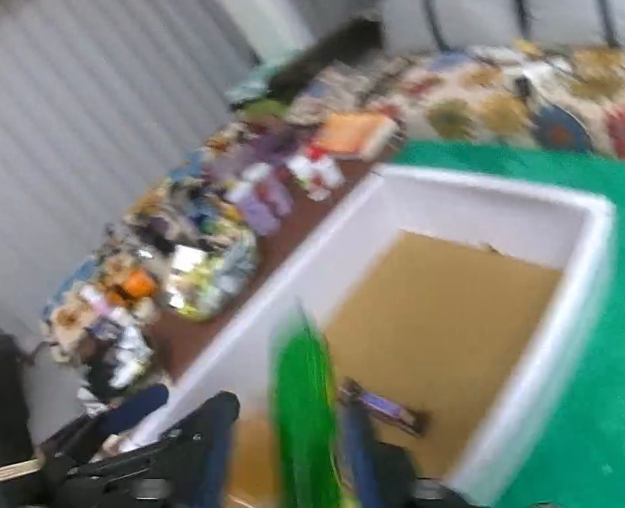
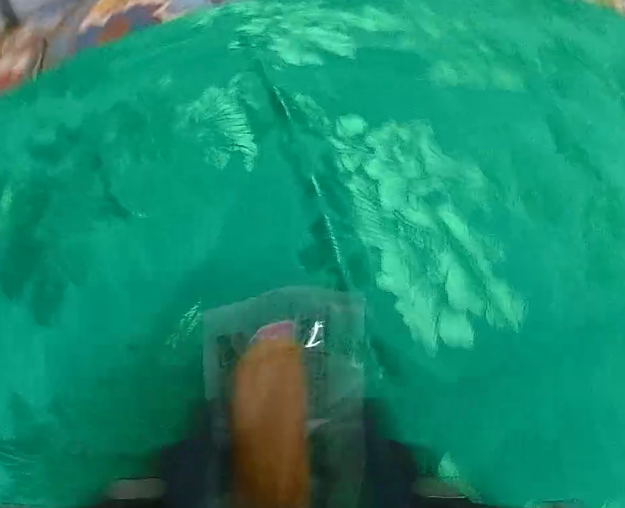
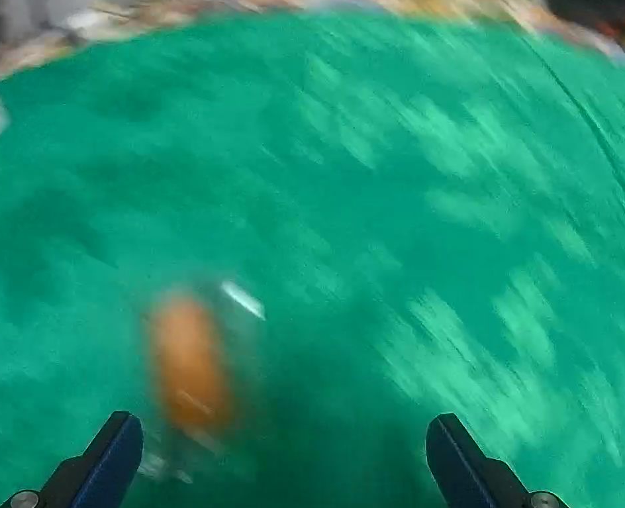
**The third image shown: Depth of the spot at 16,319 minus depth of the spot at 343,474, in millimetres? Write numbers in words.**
fifty-five millimetres

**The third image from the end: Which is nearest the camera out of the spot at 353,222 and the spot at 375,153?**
the spot at 353,222

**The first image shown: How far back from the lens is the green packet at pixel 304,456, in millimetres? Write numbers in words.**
one hundred seventeen millimetres

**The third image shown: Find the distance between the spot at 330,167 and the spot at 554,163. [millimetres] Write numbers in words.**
one hundred fifty-five millimetres

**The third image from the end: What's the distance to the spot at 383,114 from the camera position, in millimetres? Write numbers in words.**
one thousand one hundred thirty-five millimetres

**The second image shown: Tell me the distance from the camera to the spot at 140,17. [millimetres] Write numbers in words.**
five hundred thirty-nine millimetres

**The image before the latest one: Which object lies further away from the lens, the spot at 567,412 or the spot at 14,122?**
the spot at 14,122

